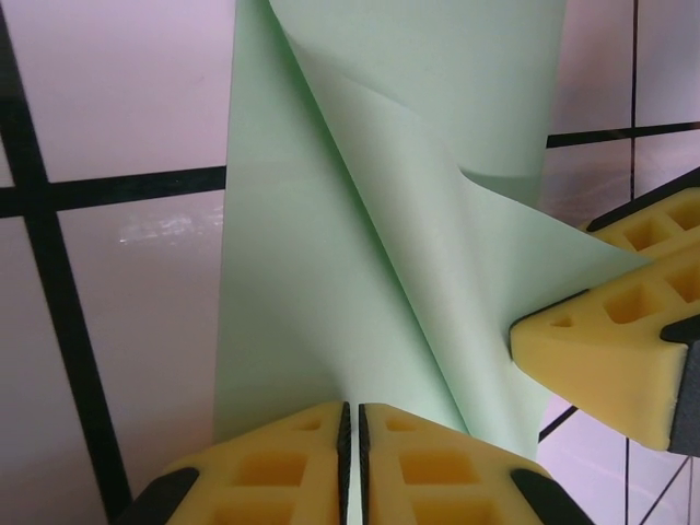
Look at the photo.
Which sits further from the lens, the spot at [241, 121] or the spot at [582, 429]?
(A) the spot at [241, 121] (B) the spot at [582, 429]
(B) the spot at [582, 429]
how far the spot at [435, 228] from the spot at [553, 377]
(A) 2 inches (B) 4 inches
(A) 2 inches
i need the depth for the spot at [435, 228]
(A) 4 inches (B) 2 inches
(A) 4 inches
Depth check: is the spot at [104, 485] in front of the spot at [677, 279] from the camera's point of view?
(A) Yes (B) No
(A) Yes
